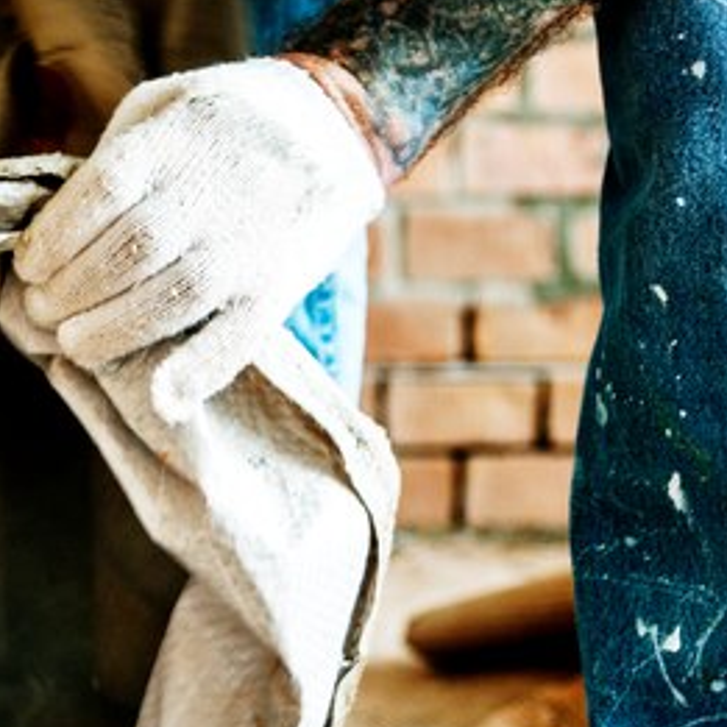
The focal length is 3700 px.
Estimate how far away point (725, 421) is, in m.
1.866
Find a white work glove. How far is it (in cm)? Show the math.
Location: (199, 224)
Edge pixels: (59, 346), (335, 104)
Span in pixels = sqrt((335 - 59)^2 + (346 - 104)^2) = 367 px
Real span: about 16.5 cm
Depth = focal length * real span / span in pixels = 3700 * 16.5 / 367 = 166.3 cm
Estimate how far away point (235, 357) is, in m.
1.657
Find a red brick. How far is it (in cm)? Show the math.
Location: (460, 410)
Edge pixels: (385, 410), (536, 410)
Span in pixels = 536 - 385 = 151 px
Real span: about 17.4 cm
Depth = focal length * real span / span in pixels = 3700 * 17.4 / 151 = 426.4 cm
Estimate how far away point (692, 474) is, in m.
1.879
